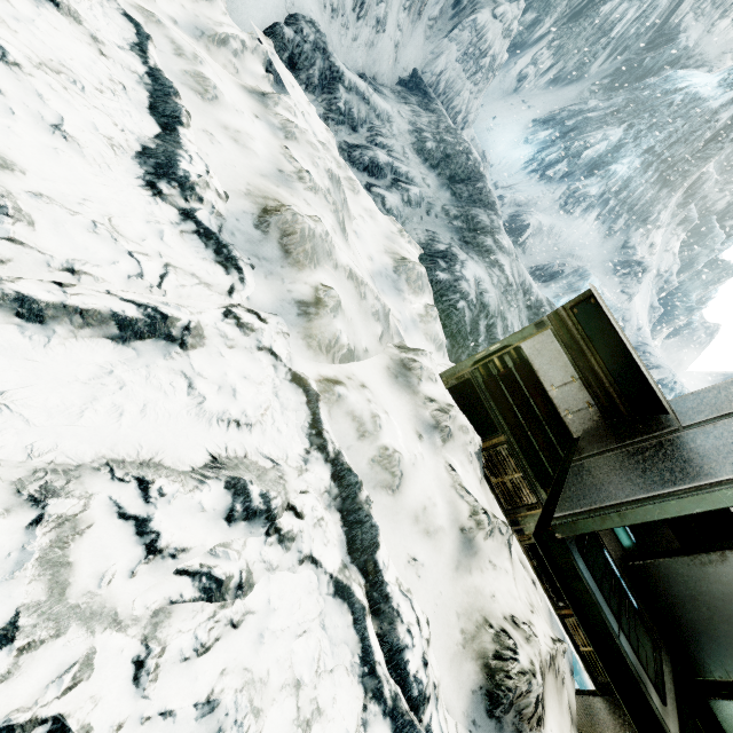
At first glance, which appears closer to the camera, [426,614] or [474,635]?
[426,614]

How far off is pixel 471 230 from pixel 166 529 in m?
14.5

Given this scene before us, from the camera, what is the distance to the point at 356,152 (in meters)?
12.0

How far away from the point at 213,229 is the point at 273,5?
38.4 ft

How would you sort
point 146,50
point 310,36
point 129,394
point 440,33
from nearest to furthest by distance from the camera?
point 129,394 → point 146,50 → point 310,36 → point 440,33

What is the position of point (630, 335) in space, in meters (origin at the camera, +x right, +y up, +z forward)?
(19.79, 2.36, 27.47)

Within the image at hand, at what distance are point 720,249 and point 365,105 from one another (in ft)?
136

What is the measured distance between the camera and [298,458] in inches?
167

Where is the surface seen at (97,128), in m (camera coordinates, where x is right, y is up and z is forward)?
(-3.00, 2.66, 4.10)

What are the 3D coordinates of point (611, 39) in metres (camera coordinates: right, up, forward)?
(18.68, 24.98, 28.00)

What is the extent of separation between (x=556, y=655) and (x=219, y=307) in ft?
24.6

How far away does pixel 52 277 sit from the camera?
2959 mm

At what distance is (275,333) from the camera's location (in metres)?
4.84

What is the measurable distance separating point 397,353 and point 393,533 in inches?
148

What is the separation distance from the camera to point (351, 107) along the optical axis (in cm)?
1264

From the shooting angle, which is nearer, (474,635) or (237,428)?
(237,428)

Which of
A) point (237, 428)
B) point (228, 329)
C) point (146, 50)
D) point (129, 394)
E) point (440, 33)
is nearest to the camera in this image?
point (129, 394)

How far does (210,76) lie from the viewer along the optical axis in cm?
668

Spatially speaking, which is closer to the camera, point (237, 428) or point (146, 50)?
point (237, 428)

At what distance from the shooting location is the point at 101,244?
3365mm

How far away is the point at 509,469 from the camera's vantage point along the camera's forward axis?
765 cm

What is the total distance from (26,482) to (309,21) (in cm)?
1573

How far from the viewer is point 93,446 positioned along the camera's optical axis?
8.65 ft
